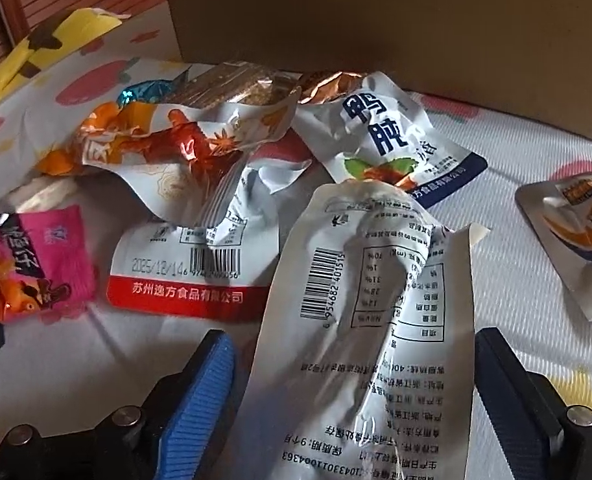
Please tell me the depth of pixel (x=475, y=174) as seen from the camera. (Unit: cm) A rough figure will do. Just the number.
16
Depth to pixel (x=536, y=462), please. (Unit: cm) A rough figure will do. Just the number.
6
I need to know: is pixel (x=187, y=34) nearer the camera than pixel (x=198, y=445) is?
No.
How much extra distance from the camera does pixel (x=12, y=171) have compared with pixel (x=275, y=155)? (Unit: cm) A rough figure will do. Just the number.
6
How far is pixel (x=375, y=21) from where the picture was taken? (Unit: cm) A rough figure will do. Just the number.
20
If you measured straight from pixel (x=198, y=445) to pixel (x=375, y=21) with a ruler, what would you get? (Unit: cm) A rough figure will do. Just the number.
21
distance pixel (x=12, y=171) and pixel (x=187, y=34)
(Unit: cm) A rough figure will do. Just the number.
16
